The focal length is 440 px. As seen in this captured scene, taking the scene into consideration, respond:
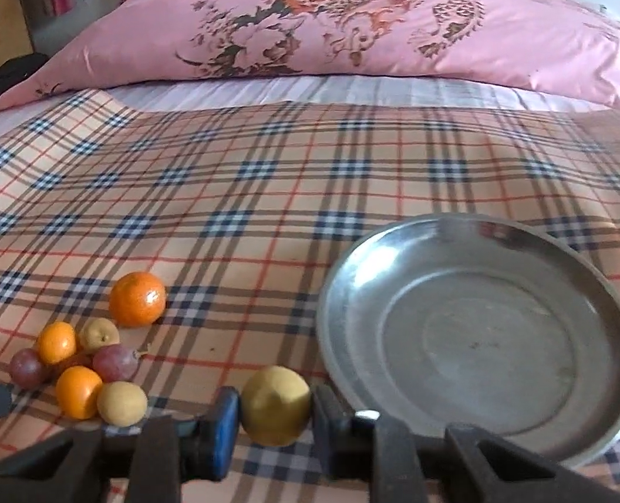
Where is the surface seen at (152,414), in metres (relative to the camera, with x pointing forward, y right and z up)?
(0.236, -0.093, -0.096)

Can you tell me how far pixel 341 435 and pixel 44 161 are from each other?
61.6cm

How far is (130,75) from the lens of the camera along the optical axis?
2.659ft

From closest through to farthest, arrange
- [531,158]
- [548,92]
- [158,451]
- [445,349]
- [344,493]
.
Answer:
[158,451]
[344,493]
[445,349]
[531,158]
[548,92]

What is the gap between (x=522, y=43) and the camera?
720 millimetres

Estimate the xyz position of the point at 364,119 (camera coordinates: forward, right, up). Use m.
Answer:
(0.516, 0.067, 0.161)

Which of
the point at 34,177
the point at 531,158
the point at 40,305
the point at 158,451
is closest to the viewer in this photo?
the point at 158,451

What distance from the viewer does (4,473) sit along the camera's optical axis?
5.7cm

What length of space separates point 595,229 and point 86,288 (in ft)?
1.420

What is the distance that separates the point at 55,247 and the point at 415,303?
1.122 feet

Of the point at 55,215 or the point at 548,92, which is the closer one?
the point at 55,215

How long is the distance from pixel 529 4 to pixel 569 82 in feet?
0.914

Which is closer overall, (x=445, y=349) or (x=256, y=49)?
(x=445, y=349)

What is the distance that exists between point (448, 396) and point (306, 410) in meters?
0.138

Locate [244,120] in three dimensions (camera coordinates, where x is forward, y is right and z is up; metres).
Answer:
(0.572, -0.086, 0.179)

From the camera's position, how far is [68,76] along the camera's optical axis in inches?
32.56

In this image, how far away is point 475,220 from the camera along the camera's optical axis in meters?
0.321

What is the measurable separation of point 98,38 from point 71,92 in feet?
0.512

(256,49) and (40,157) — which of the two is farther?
(256,49)

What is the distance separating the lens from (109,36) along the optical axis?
77.9 centimetres

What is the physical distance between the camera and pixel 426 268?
1.028ft

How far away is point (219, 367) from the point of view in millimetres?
262

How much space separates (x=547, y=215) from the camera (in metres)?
0.343
